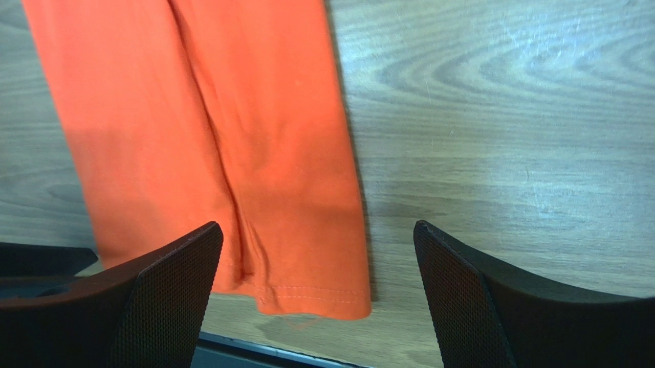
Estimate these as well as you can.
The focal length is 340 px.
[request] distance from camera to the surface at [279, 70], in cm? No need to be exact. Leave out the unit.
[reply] 19
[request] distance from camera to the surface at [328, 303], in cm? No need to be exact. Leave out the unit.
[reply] 20
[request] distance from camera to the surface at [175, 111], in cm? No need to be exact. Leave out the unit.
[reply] 22
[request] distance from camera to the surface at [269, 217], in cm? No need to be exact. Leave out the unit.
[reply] 21
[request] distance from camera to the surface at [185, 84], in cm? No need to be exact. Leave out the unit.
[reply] 21
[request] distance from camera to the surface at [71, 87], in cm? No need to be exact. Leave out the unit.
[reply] 25
